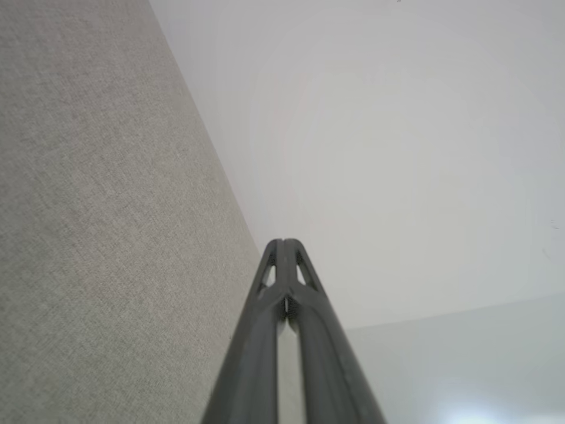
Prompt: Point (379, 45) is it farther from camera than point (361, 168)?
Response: No.

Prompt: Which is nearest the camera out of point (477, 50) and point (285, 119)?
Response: Point (477, 50).

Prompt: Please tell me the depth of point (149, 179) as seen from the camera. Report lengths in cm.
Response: 23.2 centimetres.

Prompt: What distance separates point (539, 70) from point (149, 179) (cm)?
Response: 56.3 centimetres.

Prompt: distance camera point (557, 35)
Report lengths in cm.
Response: 37.5 centimetres.

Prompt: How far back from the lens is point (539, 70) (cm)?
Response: 40.7 centimetres.

